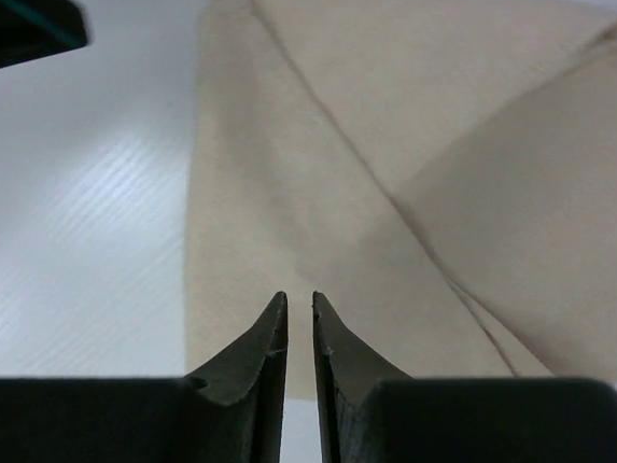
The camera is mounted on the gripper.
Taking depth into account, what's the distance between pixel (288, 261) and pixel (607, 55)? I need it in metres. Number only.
0.207
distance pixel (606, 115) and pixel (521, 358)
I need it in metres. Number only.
0.151
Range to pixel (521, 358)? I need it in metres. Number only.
0.267
